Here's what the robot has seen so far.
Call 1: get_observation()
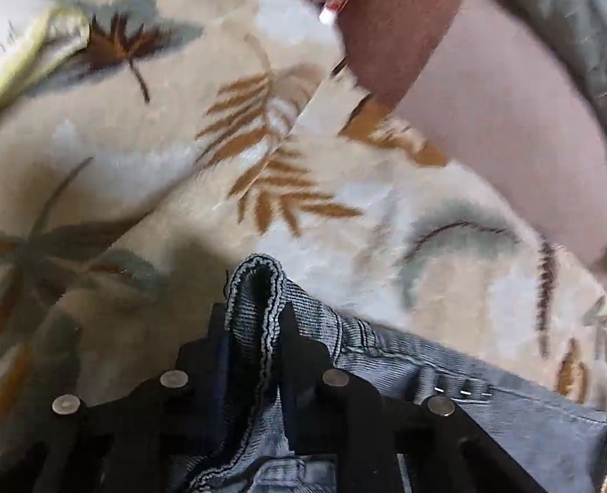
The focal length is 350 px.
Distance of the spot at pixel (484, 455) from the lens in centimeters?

5 centimetres

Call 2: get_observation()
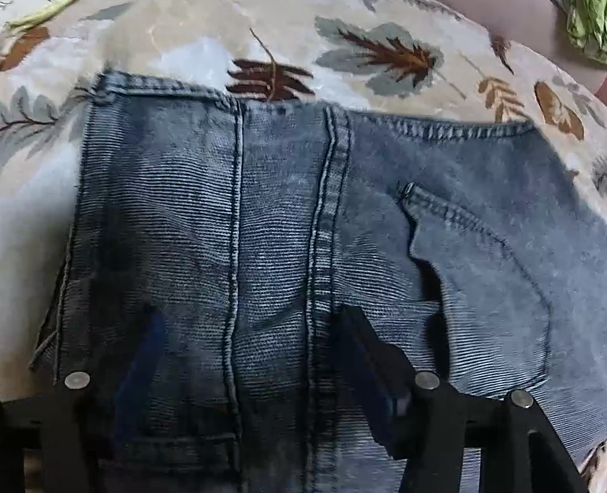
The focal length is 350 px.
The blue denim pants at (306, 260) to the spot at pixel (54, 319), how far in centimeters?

11 centimetres

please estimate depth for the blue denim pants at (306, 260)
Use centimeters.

14 centimetres

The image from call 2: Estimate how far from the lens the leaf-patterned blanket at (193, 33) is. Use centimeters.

18 centimetres

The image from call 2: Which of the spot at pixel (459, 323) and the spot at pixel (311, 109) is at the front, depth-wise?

The spot at pixel (459, 323)

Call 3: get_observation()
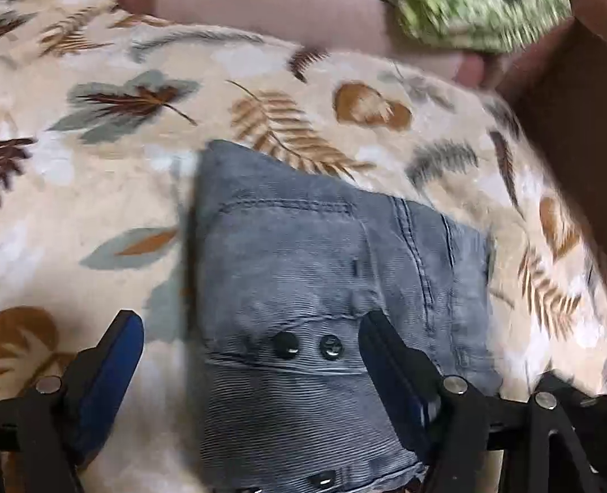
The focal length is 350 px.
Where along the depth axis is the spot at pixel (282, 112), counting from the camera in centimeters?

38 centimetres

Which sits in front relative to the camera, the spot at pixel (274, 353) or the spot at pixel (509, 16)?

The spot at pixel (274, 353)

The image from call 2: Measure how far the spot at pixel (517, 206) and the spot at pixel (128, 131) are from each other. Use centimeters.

24 centimetres

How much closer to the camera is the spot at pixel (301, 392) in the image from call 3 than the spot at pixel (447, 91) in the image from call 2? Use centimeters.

12 centimetres

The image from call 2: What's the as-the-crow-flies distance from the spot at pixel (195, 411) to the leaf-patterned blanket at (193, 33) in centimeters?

20 centimetres

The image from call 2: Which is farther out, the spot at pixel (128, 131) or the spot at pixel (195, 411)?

The spot at pixel (128, 131)

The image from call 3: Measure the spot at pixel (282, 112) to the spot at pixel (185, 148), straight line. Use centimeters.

14 centimetres

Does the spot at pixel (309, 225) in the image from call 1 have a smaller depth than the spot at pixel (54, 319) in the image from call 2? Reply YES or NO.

NO

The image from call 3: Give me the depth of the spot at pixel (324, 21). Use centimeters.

55 centimetres

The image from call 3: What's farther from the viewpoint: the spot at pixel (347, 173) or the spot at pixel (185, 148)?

The spot at pixel (347, 173)

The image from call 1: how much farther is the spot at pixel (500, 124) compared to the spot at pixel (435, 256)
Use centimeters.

7 centimetres

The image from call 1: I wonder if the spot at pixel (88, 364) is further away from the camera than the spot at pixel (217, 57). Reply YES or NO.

NO

